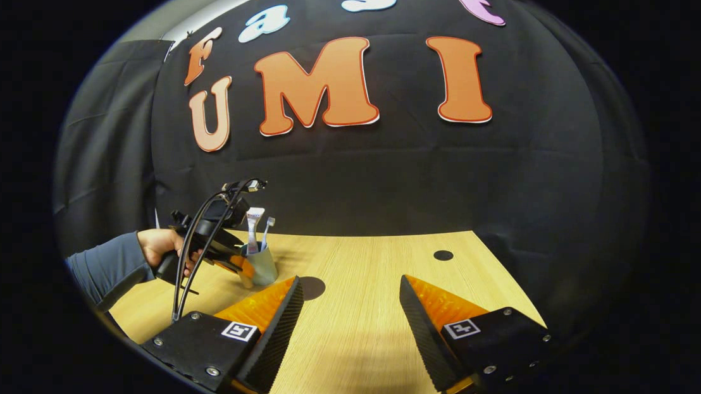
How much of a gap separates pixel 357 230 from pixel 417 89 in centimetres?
50.4

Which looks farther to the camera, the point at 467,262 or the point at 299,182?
the point at 299,182

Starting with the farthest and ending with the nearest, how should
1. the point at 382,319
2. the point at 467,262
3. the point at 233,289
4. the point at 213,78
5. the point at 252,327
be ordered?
1. the point at 213,78
2. the point at 467,262
3. the point at 233,289
4. the point at 382,319
5. the point at 252,327

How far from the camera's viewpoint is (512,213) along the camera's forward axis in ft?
1.65

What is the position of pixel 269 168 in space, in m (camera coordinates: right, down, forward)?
(-0.258, -0.103, 0.609)

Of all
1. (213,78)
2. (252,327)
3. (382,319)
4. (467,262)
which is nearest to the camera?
(252,327)

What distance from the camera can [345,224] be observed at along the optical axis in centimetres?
64.2

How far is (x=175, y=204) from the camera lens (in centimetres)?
70.7

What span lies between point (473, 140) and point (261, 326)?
585mm

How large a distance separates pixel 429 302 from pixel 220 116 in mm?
799

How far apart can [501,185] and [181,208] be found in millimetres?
1287

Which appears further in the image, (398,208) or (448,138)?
(398,208)

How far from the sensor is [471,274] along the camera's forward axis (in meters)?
0.38

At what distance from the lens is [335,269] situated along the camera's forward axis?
47.4 centimetres

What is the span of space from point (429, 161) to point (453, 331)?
1.660 feet

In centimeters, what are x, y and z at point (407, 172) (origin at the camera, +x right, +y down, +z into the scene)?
(15.4, -7.3, 53.3)

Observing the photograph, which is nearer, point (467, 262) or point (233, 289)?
point (233, 289)

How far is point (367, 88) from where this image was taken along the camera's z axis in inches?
17.81

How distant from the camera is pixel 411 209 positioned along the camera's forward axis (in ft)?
1.89

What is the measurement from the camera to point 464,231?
57.6cm

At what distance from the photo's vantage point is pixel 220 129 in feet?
1.92

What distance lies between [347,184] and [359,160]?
9.0 cm

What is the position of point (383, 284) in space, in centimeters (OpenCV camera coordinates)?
(7.2, 21.6, 40.2)
